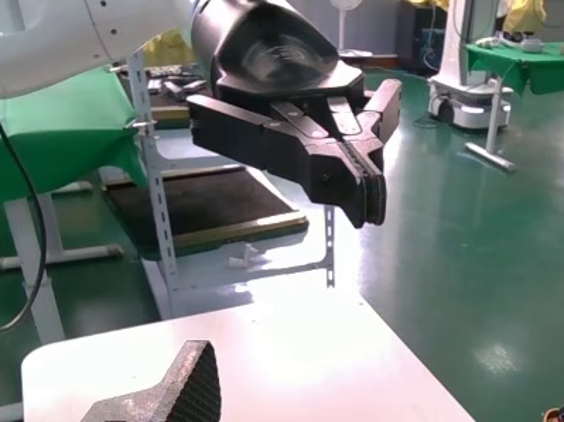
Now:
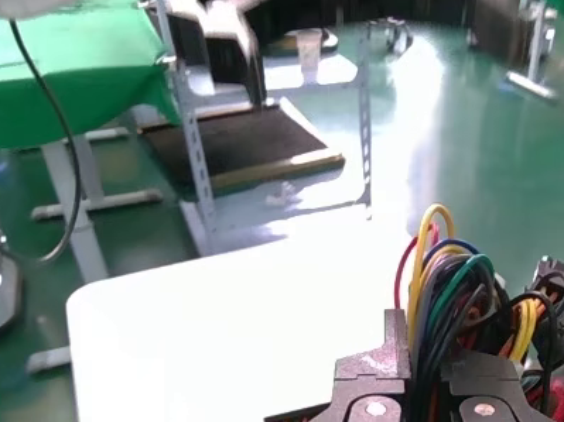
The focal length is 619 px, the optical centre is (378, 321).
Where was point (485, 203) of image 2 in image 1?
[444, 267]
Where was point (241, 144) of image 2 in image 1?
[206, 205]
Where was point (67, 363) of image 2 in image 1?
[16, 421]
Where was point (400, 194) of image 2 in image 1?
[362, 255]
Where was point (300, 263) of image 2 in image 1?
[260, 327]
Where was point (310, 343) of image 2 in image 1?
[268, 409]
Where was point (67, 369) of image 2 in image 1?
out of view
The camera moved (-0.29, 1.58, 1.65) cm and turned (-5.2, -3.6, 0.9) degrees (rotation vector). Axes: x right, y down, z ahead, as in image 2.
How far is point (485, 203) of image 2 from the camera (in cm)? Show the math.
In image 1: (444, 267)
Lens distortion: small
With the camera's turn undone = (444, 267) rotated by (5.2, 3.6, -0.9) degrees = (483, 208)
Parallax in y = 208 - 203 = 5 px, too small to triangulate
Depth by eye ≈ 231.6 cm
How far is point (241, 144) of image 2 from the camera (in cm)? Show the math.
In image 1: (206, 205)
Lens distortion: small
With the camera's turn undone = (206, 205) rotated by (5.2, 3.6, -0.9) degrees = (242, 150)
Parallax in y = 150 - 144 = 6 px, too small to triangulate
Depth by eye ≈ 200.1 cm
